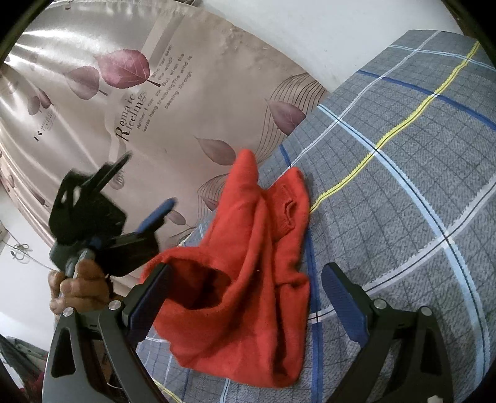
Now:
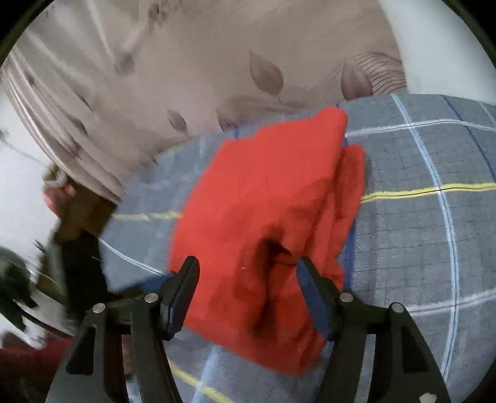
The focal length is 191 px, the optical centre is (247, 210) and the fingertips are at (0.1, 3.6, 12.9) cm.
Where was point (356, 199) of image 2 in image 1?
[302, 211]
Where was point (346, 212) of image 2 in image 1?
[293, 226]
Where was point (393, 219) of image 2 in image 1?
[339, 208]
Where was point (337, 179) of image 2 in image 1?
[276, 202]
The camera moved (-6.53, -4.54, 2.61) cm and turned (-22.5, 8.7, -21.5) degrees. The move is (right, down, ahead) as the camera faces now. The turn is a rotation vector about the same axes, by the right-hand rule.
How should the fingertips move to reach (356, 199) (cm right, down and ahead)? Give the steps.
In image 1: (302, 211)
Lens distortion: too large to triangulate
Estimated depth ≈ 15.4 cm
Right of the camera ≈ 10.0 cm
Down from the camera ≈ -1.0 cm
Offset = (right, down, depth) − fingertips = (10.0, -1.0, 15.4) − (0.1, 3.6, 12.9) = (9.9, -4.6, 2.5) cm
Between the fingers? no
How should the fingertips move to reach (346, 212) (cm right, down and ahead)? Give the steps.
In image 1: (293, 226)
Lens distortion: too large to triangulate
Estimated depth ≈ 15.0 cm
Right of the camera ≈ 8.6 cm
Down from the camera ≈ 0.2 cm
Offset = (right, down, depth) − fingertips = (8.6, 0.2, 15.0) − (0.1, 3.6, 12.9) = (8.5, -3.4, 2.1) cm
Between the fingers? no
